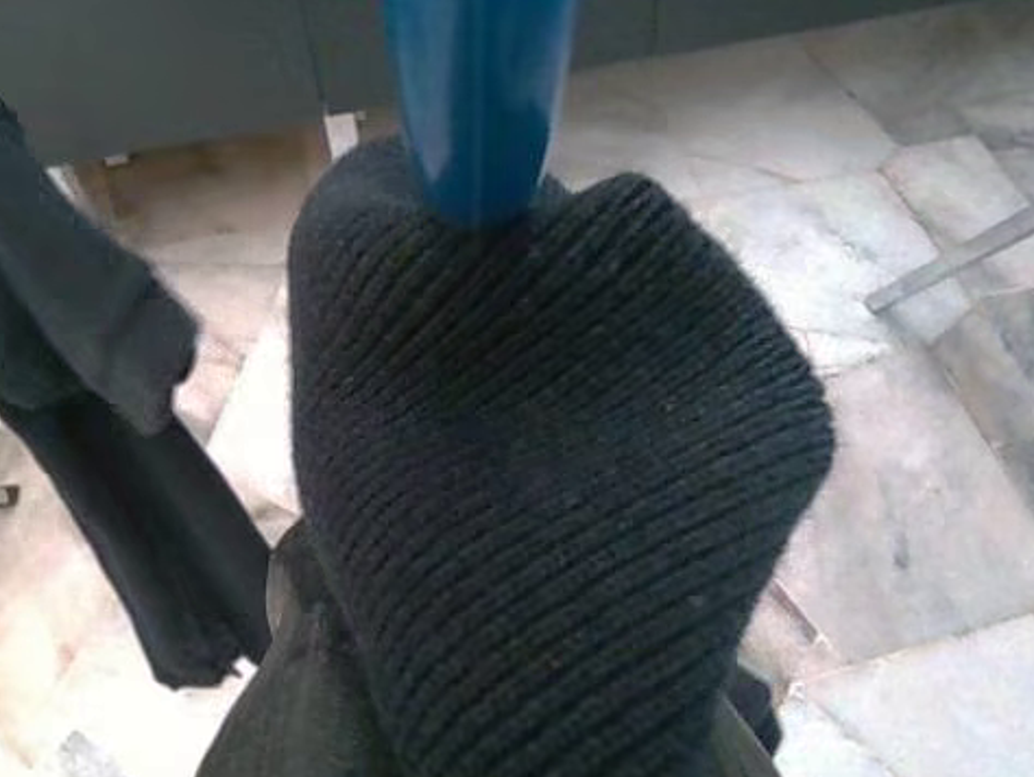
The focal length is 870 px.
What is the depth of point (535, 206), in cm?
6.4
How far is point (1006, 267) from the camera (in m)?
0.981
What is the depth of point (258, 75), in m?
0.943
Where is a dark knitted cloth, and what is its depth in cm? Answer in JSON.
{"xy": [566, 441], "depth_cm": 6.1}
